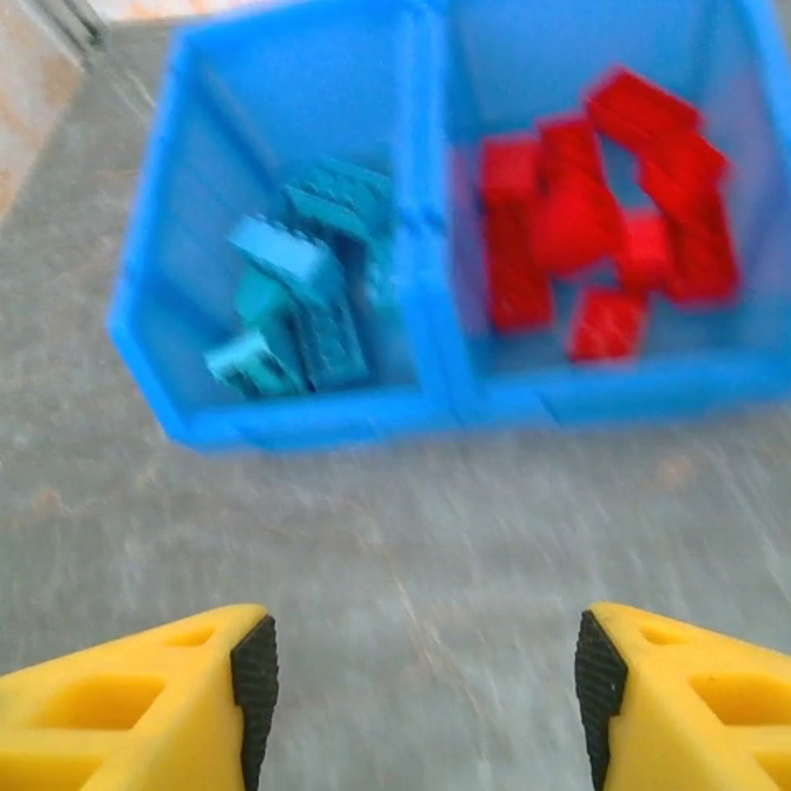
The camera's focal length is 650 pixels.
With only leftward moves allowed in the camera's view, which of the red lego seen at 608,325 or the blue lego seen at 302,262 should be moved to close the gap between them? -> the red lego
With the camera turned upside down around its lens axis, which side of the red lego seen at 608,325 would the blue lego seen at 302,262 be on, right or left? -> right
